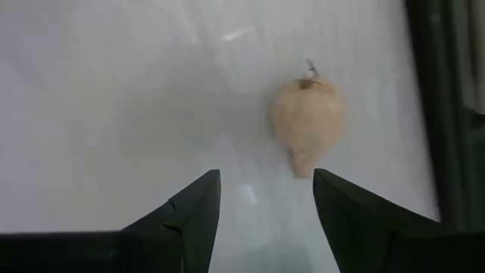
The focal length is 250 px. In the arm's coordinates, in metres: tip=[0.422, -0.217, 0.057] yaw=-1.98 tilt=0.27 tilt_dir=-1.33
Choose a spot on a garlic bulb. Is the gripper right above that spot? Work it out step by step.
Garlic bulb: at (308, 124)
Where the gripper would land: (242, 149)
Gap right in the picture ≈ 0.025 m
Gap up in the picture ≈ 0.022 m
Picture right, in the arm's axes = (cos(yaw), sin(yaw)) = (cos(-1.98), sin(-1.98)) = (-0.398, -0.917)
Picture up, in the arm's axes = (-sin(yaw), cos(yaw)) = (0.917, -0.398)
Move = gap right × picture right + gap up × picture up = 0.025 × (-0.398, -0.917) + 0.022 × (0.917, -0.398) = (0.010, -0.032) m
Goal = tip + move = (0.422, -0.217) + (0.010, -0.032) = (0.432, -0.249) m
Distance to move = √(0.010² + (-0.032)²) = 0.034 m
Lined up (within 0.02 m)? 0.034 ≥ 0.02, so no
